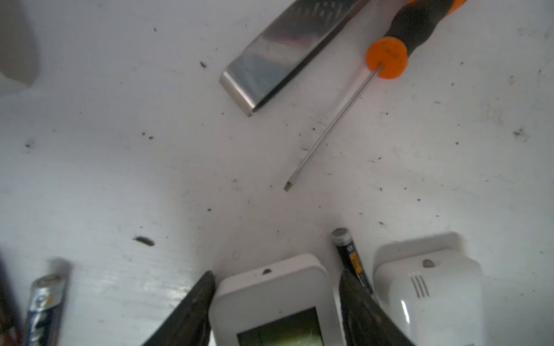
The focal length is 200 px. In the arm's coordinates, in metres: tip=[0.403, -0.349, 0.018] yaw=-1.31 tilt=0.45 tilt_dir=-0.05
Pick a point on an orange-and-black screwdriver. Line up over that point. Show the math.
Orange-and-black screwdriver: pixel (418, 17)
Going straight down, the gripper lands at: (274, 281)
Gap right in the picture ~ 0.064 m
Gap up in the picture ~ 0.114 m
Picture right, in the arm's axes = (cos(yaw), sin(yaw)) = (cos(-1.31), sin(-1.31)) = (0.258, -0.966)
Picture up, in the arm's axes = (-sin(yaw), cos(yaw)) = (0.966, 0.258)
Move = gap right * picture right + gap up * picture up = 0.064 * (0.258, -0.966) + 0.114 * (0.966, 0.258) = (0.127, -0.032) m
Target = tip + move = (0.403, -0.349) + (0.127, -0.032) = (0.530, -0.381) m
Length of the move = sqrt(0.127**2 + (-0.032)**2) = 0.131 m
Lined up to begin with (within 0.02 m)? 0.131 >= 0.02, so no
